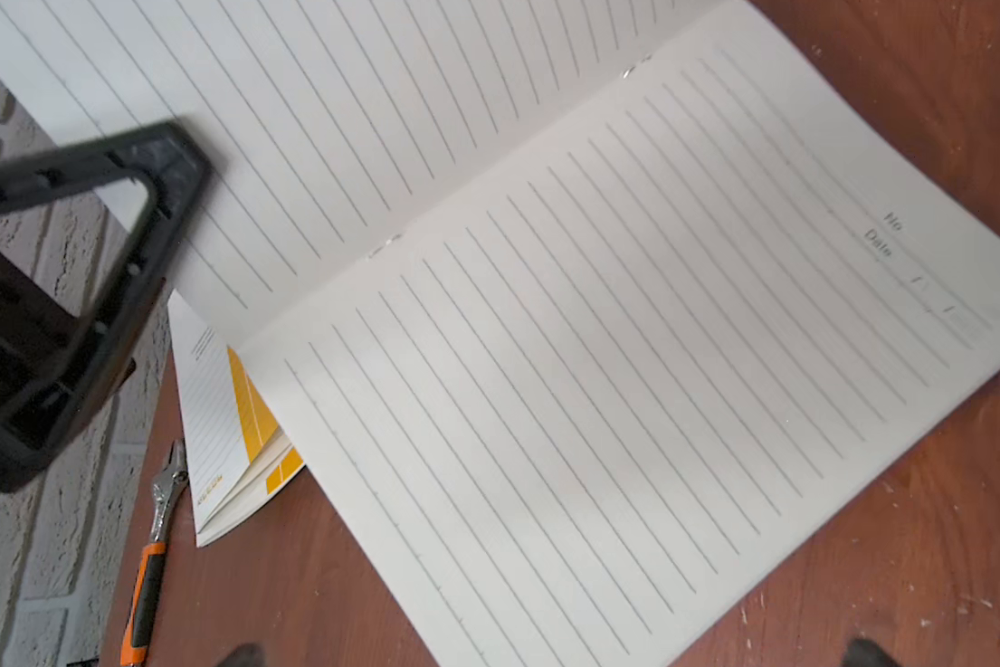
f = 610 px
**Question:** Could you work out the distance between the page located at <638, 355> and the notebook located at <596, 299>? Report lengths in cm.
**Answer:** 2.3 centimeters.

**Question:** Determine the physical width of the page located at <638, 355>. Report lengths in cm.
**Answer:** 15.3 centimeters.

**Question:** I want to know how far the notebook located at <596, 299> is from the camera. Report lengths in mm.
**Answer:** 205 millimeters.

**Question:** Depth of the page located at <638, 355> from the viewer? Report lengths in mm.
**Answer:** 206 millimeters.

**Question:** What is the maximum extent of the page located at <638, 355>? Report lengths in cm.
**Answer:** 21.5 centimeters.

